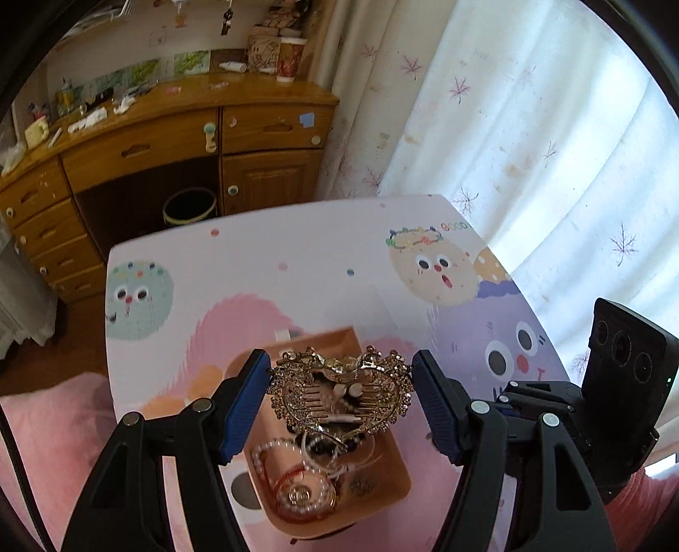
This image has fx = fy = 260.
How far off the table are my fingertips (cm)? 14.2
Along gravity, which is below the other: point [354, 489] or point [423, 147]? point [354, 489]
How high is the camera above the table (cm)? 26.6
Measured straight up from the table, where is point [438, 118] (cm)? 16.5
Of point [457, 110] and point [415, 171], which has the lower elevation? point [415, 171]
